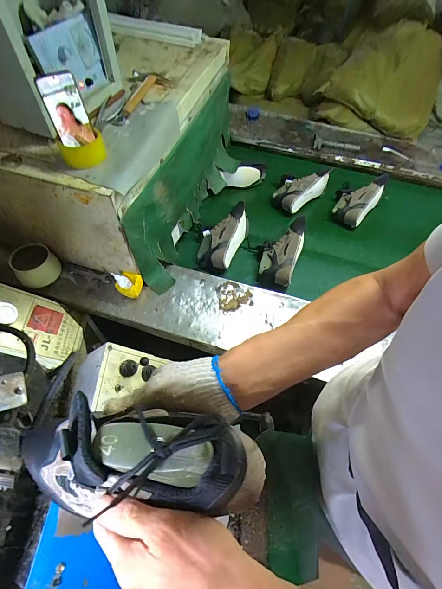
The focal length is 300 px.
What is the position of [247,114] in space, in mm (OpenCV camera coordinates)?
(120, -824, 1375)

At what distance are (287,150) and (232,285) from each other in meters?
0.744

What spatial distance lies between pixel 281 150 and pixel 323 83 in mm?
859

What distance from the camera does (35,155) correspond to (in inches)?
27.84

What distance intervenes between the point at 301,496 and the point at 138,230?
0.679 meters

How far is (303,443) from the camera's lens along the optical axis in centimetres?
47.1

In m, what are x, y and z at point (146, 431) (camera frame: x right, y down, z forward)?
(-0.060, 0.110, 0.242)

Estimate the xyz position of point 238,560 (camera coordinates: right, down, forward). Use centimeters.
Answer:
(1.3, 20.0, 22.6)

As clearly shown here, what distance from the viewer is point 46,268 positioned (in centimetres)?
87.3

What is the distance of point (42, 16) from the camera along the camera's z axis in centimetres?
73.3

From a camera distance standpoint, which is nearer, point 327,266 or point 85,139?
point 85,139

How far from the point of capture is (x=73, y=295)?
92.1cm

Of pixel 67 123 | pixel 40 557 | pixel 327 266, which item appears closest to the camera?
pixel 40 557

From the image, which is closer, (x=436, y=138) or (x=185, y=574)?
(x=185, y=574)

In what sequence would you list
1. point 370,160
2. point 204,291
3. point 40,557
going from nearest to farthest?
point 40,557, point 204,291, point 370,160

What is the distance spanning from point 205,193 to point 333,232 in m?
0.511

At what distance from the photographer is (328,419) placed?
18.70 inches

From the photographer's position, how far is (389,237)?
3.682 ft

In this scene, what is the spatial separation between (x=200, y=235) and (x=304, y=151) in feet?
2.018

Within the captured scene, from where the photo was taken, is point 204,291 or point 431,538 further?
point 204,291

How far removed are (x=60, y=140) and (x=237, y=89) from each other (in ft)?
5.990

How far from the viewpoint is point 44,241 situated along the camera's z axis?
35.03 inches

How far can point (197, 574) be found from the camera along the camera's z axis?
213 mm
